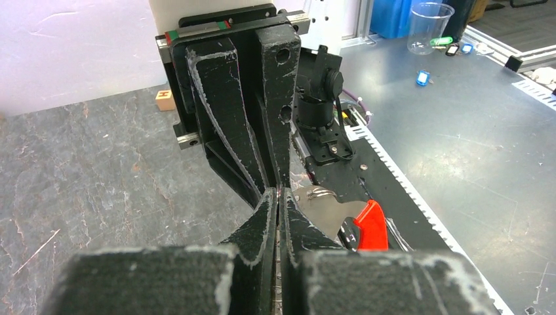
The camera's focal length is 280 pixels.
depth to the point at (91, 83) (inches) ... 25.5
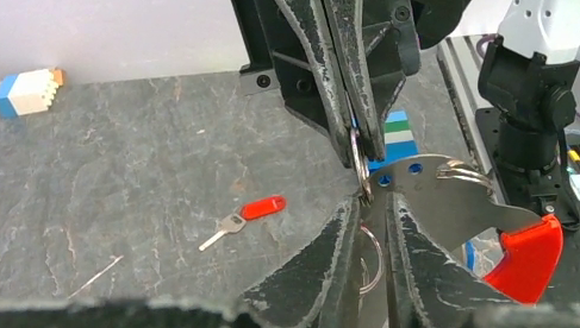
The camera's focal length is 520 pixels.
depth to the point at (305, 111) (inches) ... 7.8
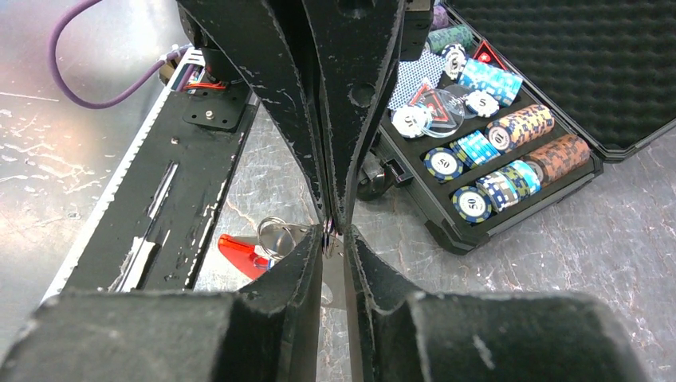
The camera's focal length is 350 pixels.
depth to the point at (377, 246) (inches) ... 14.6
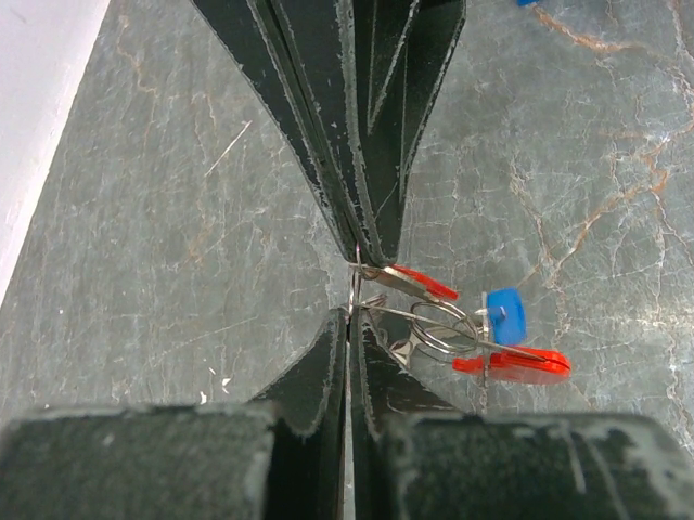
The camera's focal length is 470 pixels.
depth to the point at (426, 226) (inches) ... 12.8
